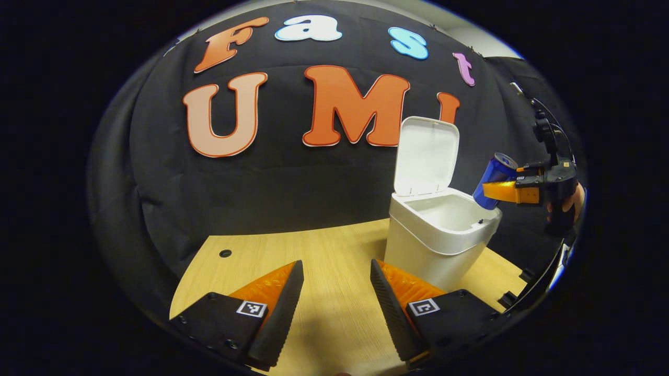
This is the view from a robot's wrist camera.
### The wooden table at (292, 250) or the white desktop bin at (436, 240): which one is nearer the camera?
white desktop bin

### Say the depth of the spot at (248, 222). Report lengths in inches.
21.8

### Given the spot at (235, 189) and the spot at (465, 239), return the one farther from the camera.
spot at (235, 189)

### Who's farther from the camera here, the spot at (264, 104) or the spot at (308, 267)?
spot at (308, 267)

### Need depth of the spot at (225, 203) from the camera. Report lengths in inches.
19.3

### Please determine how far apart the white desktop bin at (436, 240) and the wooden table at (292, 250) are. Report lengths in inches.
19.0

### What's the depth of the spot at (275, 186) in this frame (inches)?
20.1

